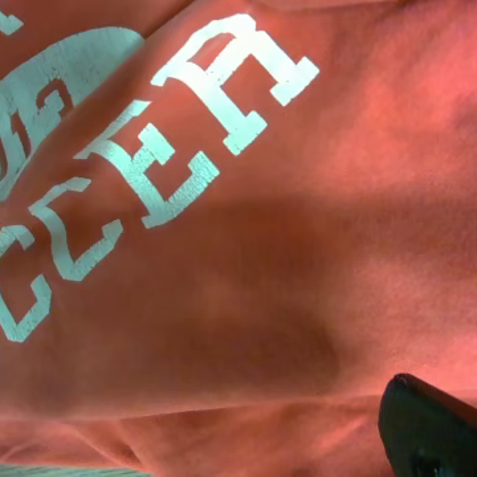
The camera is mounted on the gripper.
The T-shirt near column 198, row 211 sits 5.9 inches from the camera.
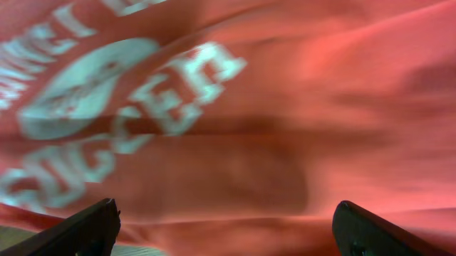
The T-shirt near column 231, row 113 sits 6.1 inches from the camera.
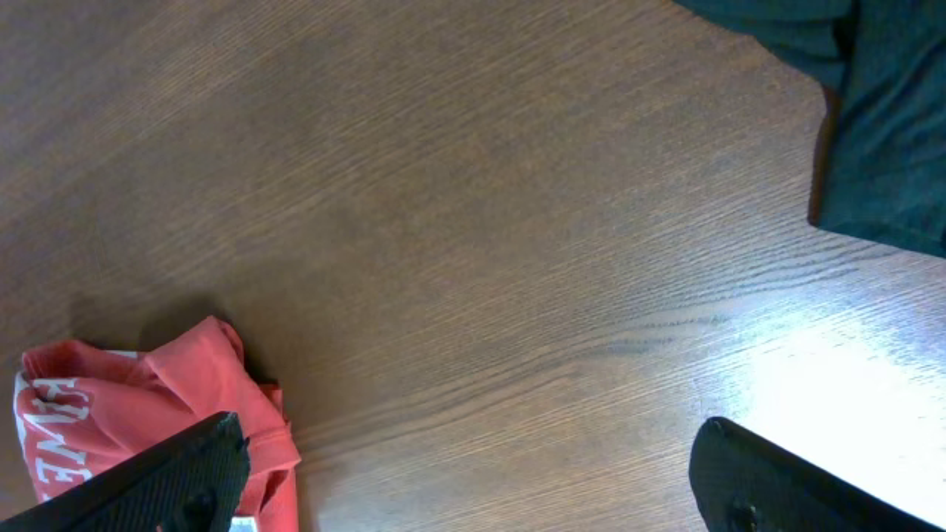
The dark green cloth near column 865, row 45 sits 9.5 inches from the camera.
